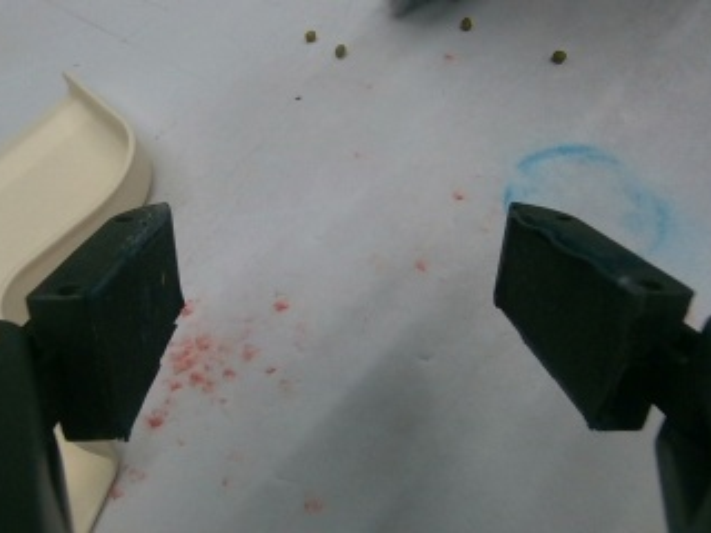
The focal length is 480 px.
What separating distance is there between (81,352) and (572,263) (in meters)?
0.081

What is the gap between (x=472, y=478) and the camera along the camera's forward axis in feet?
0.397

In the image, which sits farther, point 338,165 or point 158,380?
point 338,165

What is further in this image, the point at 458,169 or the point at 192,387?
the point at 458,169

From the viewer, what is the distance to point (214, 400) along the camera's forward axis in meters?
0.140

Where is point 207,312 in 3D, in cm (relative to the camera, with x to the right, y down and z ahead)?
(-4.9, 1.5, 15.5)

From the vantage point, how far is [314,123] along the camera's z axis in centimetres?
19.3

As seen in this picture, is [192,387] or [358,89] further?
[358,89]

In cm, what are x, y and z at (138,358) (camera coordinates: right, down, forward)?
(-3.9, 1.7, 8.3)

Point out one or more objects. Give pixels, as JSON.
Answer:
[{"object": "faint blue ring", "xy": [587, 194]}]

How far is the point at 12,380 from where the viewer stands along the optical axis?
5.9cm

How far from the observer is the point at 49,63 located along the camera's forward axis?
251mm

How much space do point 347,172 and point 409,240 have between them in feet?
0.125

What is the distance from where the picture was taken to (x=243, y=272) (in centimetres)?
16.2

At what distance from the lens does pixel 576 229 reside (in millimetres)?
93

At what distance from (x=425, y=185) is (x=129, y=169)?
0.349 feet

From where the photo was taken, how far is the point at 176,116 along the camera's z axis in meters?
0.210

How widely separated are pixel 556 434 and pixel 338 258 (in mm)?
79
